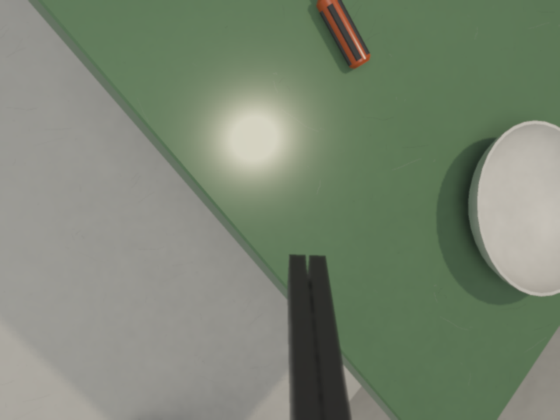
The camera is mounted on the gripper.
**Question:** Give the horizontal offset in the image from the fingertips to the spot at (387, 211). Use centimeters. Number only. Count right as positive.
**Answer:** 9.7

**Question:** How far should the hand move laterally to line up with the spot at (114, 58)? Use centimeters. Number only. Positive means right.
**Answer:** -13.6

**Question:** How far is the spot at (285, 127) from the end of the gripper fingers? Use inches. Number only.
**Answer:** 11.7

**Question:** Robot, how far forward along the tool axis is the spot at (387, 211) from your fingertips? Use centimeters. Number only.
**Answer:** 29.3

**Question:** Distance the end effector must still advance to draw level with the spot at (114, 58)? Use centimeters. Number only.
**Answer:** 26.4

